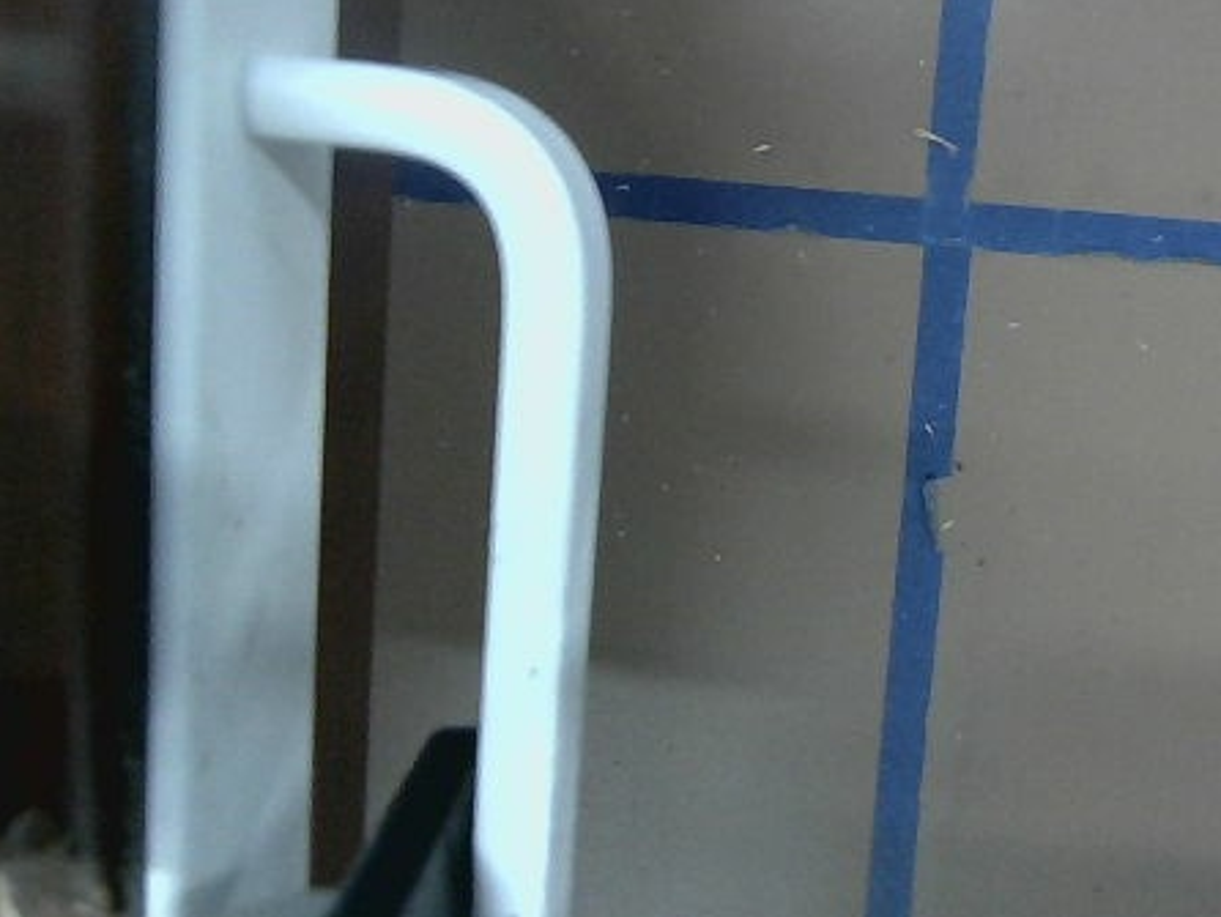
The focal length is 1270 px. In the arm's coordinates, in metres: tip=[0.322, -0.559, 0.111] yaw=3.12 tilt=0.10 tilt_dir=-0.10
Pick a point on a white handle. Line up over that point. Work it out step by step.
White handle: at (253, 113)
Spot straight below the gripper: (901, 509)
Offset right in the image ≈ -0.062 m
Offset up in the image ≈ 0.079 m
Image right, in the arm's axes = (cos(yaw), sin(yaw)) = (cos(3.12), sin(3.12)) = (-1.000, 0.022)
Image up, in the arm's axes = (-sin(yaw), cos(yaw)) = (-0.022, -1.000)
Move = offset right × image right + offset up × image up = -0.062 × (-1.000, 0.022) + 0.079 × (-0.022, -1.000) = (0.060, -0.080) m
New position = tip + move = (0.322, -0.559) + (0.060, -0.080) = (0.382, -0.639) m
Length of the move = √(0.060² + (-0.080)²) = 0.100 m
Lined up before the move (within 0.02 m)? 0.100 ≥ 0.02, so no
